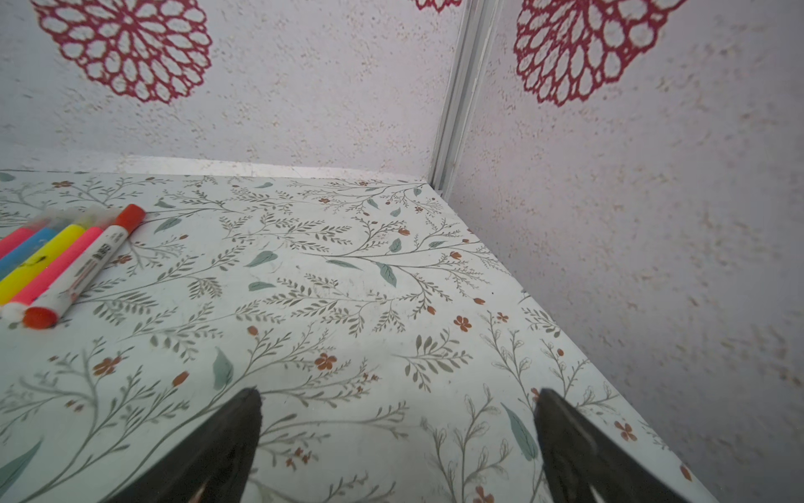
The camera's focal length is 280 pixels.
**Relative to my fingertips, how far to the side is the red cap seen at 130,219?
1) right by 27 centimetres 2) left by 27 centimetres**
2

**How much more must the gripper move forward for its fingers to be level with the red cap seen at 130,219?
1) 30 centimetres 2) 20 centimetres 3) 10 centimetres 4) 14 centimetres**
2

**Along the direction of approach, how far does the pink pen seen at 104,215 lie ahead of the tips?
1) 3 centimetres 2) 10 centimetres 3) 5 centimetres 4) 20 centimetres**
4

**For the pink pen seen at 104,215, what's the left/right correction for the gripper?
1) left by 29 centimetres 2) right by 29 centimetres**
1

